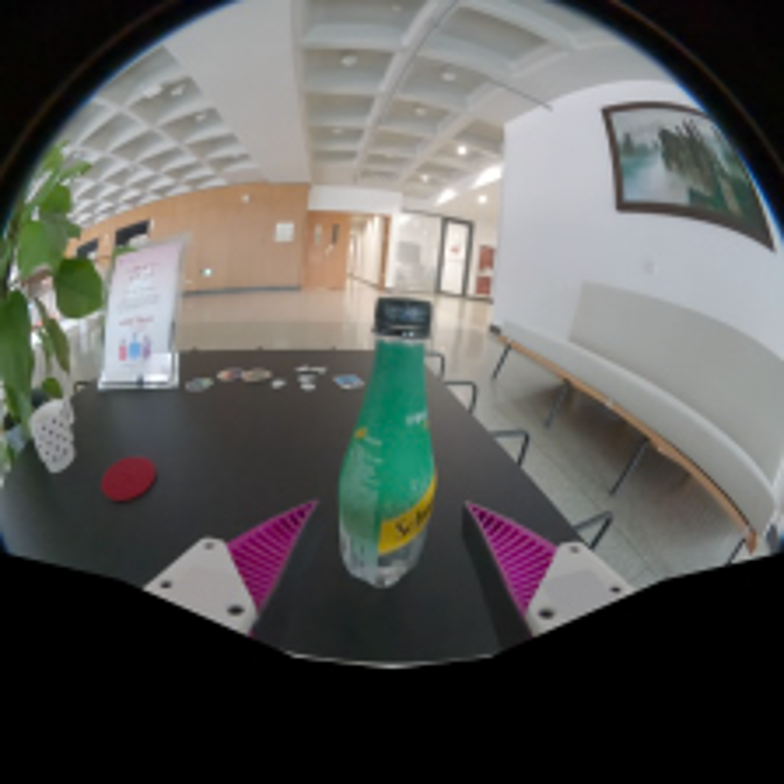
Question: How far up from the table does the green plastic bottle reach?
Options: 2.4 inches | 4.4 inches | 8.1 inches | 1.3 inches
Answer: 8.1 inches

